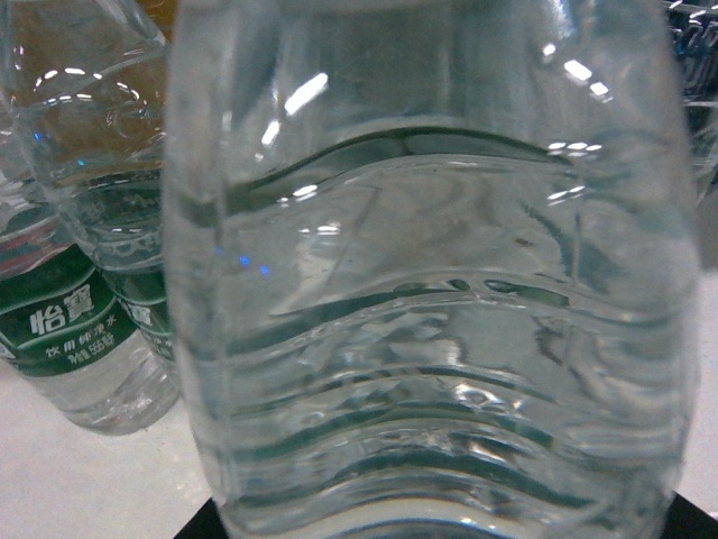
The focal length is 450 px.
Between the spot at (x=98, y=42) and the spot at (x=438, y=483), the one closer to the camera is the spot at (x=438, y=483).
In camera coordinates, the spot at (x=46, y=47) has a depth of 5.2 inches.
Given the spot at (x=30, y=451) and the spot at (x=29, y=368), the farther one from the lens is the spot at (x=30, y=451).
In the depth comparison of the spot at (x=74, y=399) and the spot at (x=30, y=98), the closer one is the spot at (x=30, y=98).
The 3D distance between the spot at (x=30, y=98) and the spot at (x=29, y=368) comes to 4.6 inches.
